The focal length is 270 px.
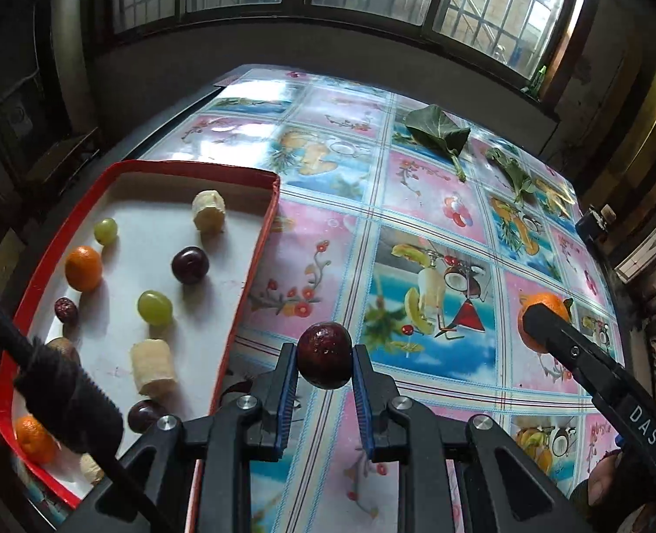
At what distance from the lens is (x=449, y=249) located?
0.243 metres

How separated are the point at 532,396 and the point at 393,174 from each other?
0.909 feet

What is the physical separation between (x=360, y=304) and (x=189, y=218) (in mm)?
164

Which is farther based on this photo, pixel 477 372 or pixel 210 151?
pixel 210 151

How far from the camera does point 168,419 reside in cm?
6.3

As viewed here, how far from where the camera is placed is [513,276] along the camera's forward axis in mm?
242

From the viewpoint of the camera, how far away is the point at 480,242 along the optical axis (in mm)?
259

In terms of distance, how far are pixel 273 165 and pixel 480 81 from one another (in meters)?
1.184

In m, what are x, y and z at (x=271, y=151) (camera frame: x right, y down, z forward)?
(-0.066, -0.135, 0.290)

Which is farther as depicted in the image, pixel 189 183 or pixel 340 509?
pixel 189 183

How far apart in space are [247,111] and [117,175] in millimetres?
219

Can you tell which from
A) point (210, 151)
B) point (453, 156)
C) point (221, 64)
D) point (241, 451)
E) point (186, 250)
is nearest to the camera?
point (241, 451)

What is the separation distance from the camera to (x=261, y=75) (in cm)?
42.5

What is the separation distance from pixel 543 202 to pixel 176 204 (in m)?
0.556

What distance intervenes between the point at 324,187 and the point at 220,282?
0.466 feet

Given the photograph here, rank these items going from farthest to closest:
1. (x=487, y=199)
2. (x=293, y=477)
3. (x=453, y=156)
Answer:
1. (x=453, y=156)
2. (x=487, y=199)
3. (x=293, y=477)

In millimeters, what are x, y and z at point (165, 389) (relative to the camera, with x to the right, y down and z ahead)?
(-97, 72, 127)

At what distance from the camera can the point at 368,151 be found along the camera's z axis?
31.9 cm

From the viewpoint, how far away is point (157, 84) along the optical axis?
1.006m

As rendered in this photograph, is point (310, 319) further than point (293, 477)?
Yes

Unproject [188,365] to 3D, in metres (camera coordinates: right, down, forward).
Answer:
(-0.090, 0.063, 0.148)

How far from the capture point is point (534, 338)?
4.49 inches

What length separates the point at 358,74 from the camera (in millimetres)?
968
